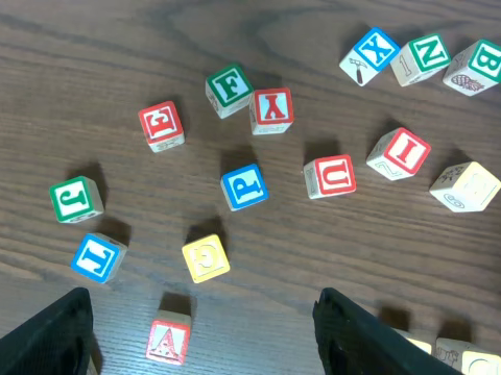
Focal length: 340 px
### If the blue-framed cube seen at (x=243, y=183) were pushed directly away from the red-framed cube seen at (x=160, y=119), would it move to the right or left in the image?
right

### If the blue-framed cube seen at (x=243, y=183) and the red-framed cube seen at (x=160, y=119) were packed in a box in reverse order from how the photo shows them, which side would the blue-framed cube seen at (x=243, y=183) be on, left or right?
left

